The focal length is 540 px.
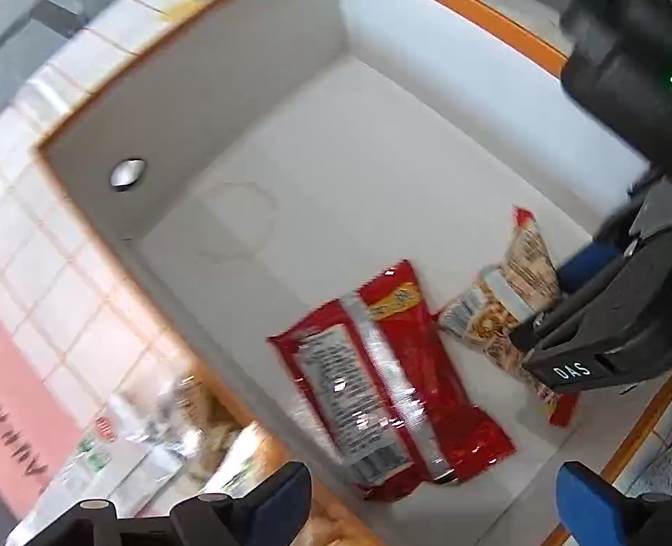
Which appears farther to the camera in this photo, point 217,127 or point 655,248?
point 217,127

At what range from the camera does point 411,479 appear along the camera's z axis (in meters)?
0.263

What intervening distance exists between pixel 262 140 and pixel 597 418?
27.1 centimetres

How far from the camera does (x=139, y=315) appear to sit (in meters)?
0.329

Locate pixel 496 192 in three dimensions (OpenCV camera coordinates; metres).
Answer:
(0.099, -0.052, 0.329)

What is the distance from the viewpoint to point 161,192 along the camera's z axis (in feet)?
1.116

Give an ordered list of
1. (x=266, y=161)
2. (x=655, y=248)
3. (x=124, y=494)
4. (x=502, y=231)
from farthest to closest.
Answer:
(x=266, y=161) → (x=502, y=231) → (x=124, y=494) → (x=655, y=248)

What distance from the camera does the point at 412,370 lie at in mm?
278

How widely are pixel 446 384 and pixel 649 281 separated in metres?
0.151

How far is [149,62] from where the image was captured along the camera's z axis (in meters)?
0.265

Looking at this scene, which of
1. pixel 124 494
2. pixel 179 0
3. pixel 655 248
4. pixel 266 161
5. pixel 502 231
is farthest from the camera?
pixel 179 0

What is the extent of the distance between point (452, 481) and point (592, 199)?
184 millimetres

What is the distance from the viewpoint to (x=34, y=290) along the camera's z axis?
348 mm

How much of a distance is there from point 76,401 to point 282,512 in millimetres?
255

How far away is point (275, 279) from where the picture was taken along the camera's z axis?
1.061 feet

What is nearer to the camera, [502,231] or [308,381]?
[308,381]

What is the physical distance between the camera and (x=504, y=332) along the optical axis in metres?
0.278

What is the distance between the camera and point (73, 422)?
12.17 inches

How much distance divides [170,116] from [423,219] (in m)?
0.166

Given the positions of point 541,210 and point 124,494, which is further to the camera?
point 541,210

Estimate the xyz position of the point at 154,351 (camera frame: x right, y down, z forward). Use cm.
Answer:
(-11.2, 4.5, 31.9)

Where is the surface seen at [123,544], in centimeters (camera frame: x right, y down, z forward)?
(-4.0, 4.6, 8.3)

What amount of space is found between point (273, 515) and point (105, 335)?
0.256 metres
